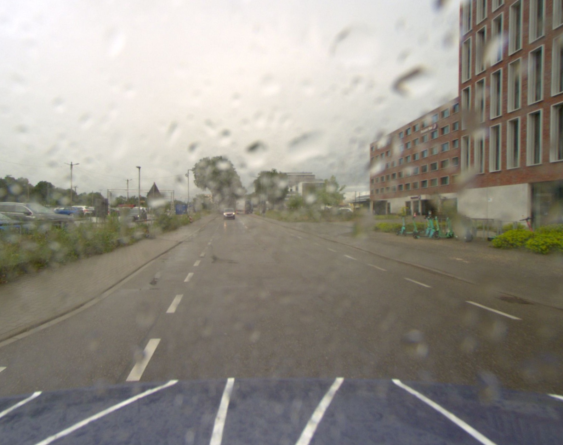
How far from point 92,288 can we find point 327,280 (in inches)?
212

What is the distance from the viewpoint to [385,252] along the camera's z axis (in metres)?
15.2

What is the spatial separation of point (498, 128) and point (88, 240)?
2434 centimetres

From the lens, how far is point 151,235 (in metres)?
18.7

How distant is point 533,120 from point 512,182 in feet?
11.5

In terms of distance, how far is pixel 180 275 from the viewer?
802cm

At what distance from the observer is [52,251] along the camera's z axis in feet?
25.8

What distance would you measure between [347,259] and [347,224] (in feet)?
90.4

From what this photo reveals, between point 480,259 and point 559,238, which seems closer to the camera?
point 480,259

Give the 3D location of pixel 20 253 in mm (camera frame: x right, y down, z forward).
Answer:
(-7146, 863, 7762)

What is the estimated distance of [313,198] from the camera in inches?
2475

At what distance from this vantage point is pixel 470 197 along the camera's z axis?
25213 millimetres

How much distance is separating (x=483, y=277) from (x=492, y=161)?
53.1 ft

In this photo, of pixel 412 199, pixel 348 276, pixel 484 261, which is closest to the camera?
pixel 348 276

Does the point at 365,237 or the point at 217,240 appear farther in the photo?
the point at 365,237

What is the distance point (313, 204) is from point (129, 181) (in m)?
45.5

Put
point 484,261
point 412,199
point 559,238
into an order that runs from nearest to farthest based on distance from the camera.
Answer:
point 484,261 → point 559,238 → point 412,199

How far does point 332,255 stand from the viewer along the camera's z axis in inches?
542

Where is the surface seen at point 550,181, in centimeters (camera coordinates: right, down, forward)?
(1361, -216, 1922)

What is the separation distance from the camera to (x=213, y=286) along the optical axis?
21.4ft

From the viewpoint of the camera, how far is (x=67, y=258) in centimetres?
837

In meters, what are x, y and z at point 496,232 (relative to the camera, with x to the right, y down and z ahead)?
(12.83, 0.59, 22.21)

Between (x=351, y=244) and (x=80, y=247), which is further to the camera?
(x=351, y=244)
